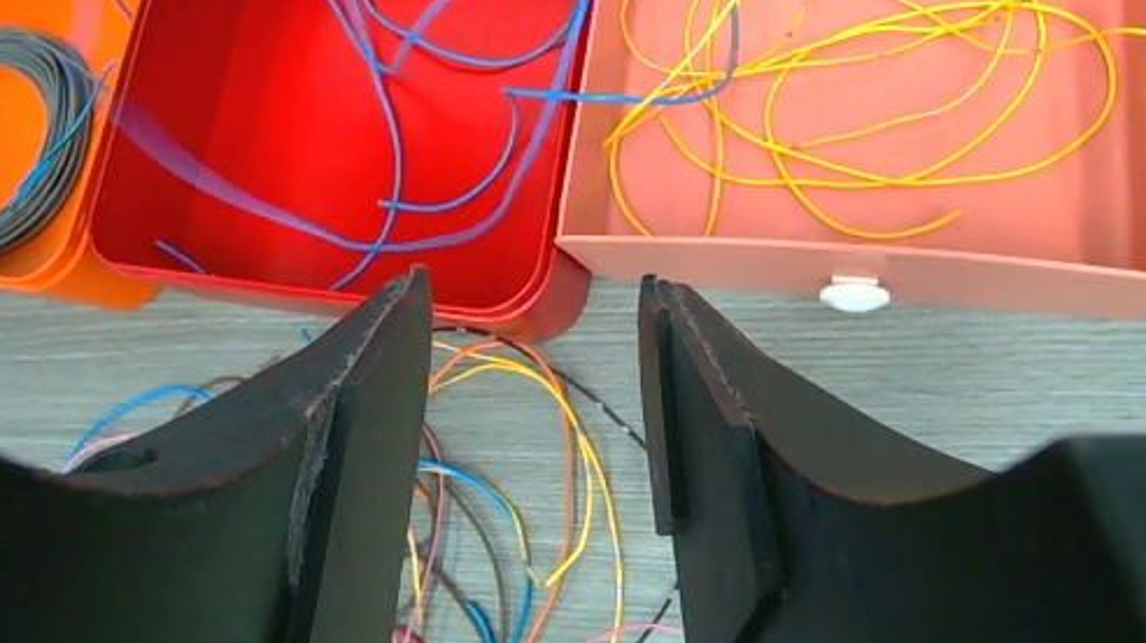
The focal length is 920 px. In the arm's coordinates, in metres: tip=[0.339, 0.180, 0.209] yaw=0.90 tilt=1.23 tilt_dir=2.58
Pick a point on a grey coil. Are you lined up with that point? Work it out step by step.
Grey coil: at (45, 59)
Where the gripper would land if lowered vertically: (697, 420)
Offset right in the image ≈ -0.304 m
Offset up in the image ≈ 0.172 m
Image right, in the arm's axes = (cos(yaw), sin(yaw)) = (cos(0.90), sin(0.90)) = (0.622, 0.783)
Image up, in the arm's axes = (-sin(yaw), cos(yaw)) = (-0.783, 0.622)
Move = offset right × image right + offset up × image up = -0.304 × (0.622, 0.783) + 0.172 × (-0.783, 0.622) = (-0.324, -0.131) m
Goal = tip + move = (0.339, 0.180) + (-0.324, -0.131) = (0.015, 0.049) m
Length of the move = √((-0.324)² + (-0.131)²) = 0.349 m
Lined up (within 0.02 m)? 0.349 ≥ 0.02, so no
